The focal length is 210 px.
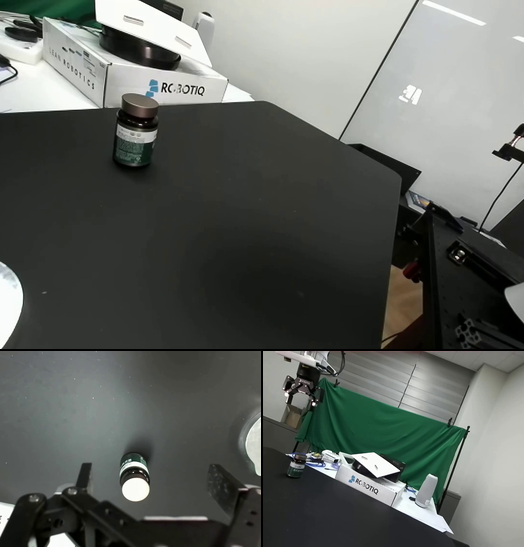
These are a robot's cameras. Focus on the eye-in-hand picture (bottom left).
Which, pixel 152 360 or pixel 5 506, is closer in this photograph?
pixel 152 360

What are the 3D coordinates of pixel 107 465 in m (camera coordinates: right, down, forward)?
(-0.058, 0.041, 0.536)

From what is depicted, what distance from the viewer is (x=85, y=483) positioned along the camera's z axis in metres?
0.124

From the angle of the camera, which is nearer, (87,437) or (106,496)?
(87,437)

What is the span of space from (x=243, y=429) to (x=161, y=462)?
19.9 cm

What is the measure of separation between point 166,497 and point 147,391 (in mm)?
284

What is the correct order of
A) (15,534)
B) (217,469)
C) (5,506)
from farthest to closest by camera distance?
(5,506)
(217,469)
(15,534)

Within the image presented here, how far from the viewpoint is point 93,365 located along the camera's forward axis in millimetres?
447

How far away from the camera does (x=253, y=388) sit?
0.480 metres

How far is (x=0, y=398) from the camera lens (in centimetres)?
46.2

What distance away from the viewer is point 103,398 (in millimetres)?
473

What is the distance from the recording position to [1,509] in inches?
22.04

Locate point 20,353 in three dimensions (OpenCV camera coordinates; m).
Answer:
(-0.232, -0.201, 0.429)

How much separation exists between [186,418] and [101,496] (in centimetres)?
29.4

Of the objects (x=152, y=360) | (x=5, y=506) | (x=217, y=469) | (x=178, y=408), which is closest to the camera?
(x=217, y=469)

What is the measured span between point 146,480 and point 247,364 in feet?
1.038

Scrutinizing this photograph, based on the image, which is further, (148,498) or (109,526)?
(148,498)

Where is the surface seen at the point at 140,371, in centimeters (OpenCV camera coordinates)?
(2.1, -16.5, 45.5)

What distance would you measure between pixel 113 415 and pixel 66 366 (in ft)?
0.480

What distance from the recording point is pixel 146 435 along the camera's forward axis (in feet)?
1.672

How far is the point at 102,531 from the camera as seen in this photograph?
0.087m

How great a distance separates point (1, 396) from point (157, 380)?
351 mm

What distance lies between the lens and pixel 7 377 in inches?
17.55
